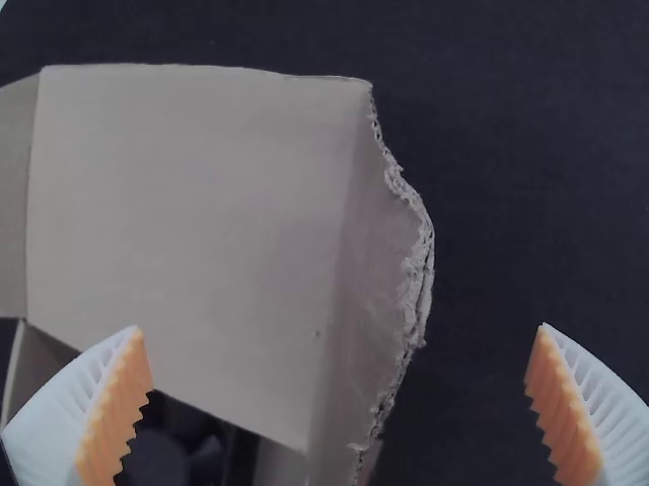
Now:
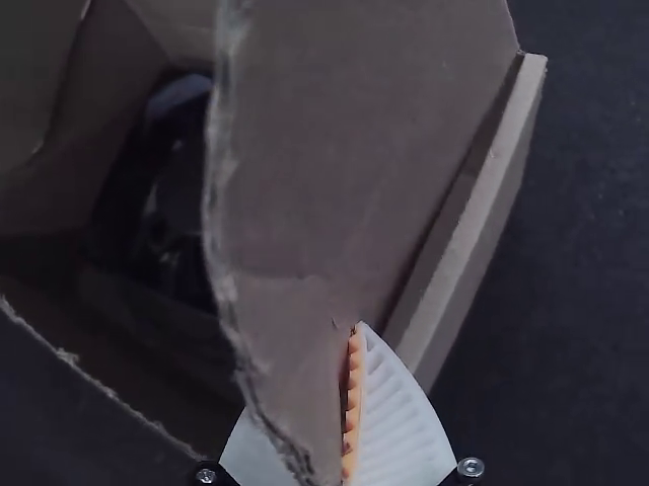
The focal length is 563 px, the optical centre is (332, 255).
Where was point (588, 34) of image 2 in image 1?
[476, 267]
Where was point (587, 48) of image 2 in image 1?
[473, 286]
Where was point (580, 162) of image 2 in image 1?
[455, 417]
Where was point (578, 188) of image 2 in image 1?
[451, 442]
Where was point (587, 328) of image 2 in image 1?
out of view
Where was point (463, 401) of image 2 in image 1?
out of view
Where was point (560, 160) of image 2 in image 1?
[436, 418]
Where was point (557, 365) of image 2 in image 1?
out of view
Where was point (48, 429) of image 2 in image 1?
out of view
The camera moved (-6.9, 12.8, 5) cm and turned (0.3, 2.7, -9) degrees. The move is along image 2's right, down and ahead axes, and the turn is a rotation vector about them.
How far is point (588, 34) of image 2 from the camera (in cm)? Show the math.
Same point in image 1: (476, 267)
Lens distortion: too large to triangulate
Estimated depth ≈ 22.8 cm
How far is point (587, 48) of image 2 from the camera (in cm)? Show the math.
Same point in image 1: (473, 286)
Lens distortion: too large to triangulate
Estimated depth ≈ 22.6 cm
